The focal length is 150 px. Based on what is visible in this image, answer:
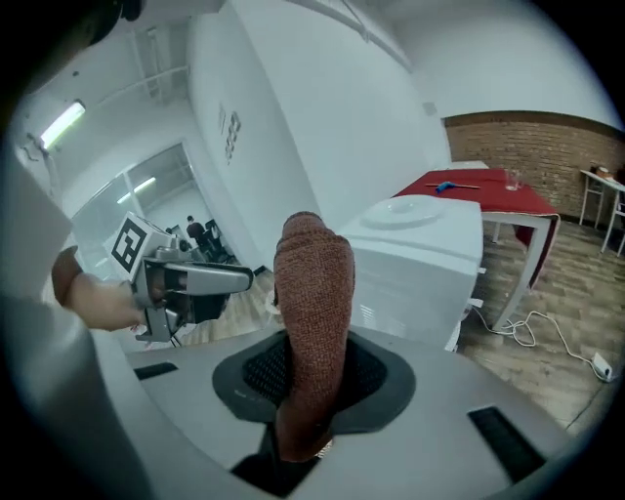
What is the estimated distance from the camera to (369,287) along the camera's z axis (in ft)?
0.931

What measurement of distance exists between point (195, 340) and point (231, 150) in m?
2.044

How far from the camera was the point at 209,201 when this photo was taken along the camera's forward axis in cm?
173.0

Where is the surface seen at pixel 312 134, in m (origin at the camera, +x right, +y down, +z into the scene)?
(-0.010, -0.401, 0.422)

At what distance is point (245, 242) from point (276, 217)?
1481mm

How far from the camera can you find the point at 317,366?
2.65 inches

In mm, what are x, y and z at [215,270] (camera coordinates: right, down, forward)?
(-123, 23, 158)

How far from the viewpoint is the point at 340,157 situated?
50.7cm

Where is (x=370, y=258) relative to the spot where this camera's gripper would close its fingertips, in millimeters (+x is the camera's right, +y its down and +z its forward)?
(100, -42, 135)

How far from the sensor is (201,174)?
156.5cm

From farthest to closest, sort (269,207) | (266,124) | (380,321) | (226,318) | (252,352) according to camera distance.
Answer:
(226,318) → (269,207) → (266,124) → (380,321) → (252,352)

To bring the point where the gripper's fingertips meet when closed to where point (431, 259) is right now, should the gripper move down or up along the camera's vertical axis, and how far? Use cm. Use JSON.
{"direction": "up", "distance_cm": 4.4}

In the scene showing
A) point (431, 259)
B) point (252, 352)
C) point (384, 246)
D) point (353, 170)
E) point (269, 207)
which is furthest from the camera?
point (269, 207)

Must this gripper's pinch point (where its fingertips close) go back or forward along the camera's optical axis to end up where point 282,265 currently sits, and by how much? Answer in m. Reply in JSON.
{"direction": "back", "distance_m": 0.028}

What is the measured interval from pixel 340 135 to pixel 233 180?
107.6cm

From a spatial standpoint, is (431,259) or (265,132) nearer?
(431,259)

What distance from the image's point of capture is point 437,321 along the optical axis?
0.184m

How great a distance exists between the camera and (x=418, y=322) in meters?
0.221

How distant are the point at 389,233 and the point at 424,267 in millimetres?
87

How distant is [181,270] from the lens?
0.473ft

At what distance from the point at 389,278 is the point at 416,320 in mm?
101

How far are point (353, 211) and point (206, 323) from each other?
2.177 metres

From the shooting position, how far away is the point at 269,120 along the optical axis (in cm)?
40.7

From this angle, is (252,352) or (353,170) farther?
(353,170)

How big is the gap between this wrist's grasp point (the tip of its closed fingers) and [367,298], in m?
0.244

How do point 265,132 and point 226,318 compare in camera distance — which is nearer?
point 265,132

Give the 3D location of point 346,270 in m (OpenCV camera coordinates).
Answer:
(0.017, 0.010, 0.079)
